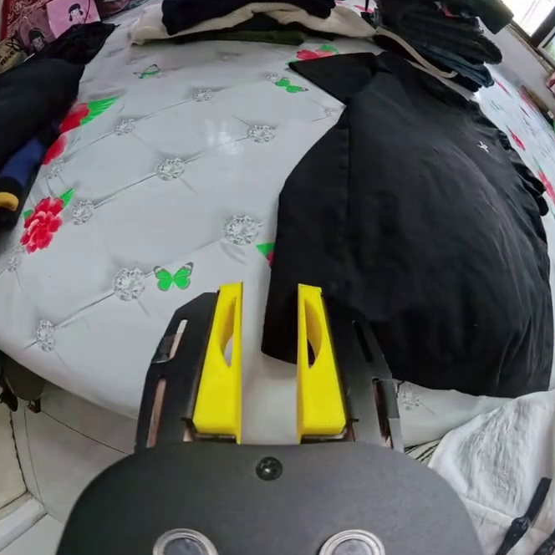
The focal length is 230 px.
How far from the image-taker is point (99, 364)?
186 mm

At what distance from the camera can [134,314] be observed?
205mm

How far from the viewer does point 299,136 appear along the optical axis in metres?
0.284

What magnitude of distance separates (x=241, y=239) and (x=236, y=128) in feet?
0.540

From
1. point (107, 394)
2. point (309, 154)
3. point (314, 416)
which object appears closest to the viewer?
point (314, 416)

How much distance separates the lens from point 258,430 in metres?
0.190

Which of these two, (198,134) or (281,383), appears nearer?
(281,383)

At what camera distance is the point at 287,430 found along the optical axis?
19.3cm

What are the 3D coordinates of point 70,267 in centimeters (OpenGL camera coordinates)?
(-23.5, 1.5, -20.7)

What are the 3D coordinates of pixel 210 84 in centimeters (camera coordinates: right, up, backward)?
(-10.7, 31.3, -29.8)

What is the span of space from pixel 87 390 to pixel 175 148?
301 mm

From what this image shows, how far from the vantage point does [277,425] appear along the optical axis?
0.193m

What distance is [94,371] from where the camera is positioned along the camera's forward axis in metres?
0.184

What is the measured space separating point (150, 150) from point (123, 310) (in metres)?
0.204

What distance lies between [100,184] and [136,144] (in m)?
0.073

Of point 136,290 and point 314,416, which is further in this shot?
point 136,290

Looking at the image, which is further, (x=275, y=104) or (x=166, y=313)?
(x=275, y=104)

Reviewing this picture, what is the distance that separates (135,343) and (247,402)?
121mm

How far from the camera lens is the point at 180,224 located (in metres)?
0.236

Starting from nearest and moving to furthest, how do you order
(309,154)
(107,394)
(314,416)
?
(314,416), (107,394), (309,154)

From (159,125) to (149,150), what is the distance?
1.87 inches

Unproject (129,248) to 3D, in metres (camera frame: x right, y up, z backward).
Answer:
(-0.158, 0.032, -0.222)

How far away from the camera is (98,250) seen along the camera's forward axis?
0.216 metres
